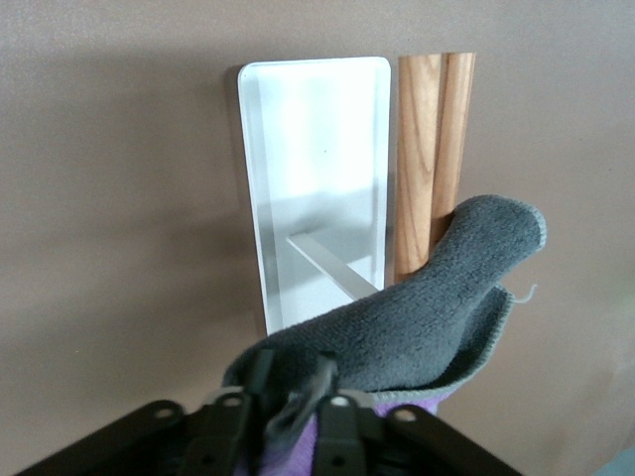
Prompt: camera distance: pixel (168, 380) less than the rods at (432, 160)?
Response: No.

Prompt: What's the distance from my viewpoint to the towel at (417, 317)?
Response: 15.8 cm.

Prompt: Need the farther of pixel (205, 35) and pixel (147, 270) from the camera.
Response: Pixel (147, 270).

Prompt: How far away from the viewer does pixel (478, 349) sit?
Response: 18.1 cm.

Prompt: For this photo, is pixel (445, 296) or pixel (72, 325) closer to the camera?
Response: Pixel (445, 296).

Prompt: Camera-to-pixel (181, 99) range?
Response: 22.2 cm.

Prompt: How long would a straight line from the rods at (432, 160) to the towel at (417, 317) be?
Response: 6.4 cm.

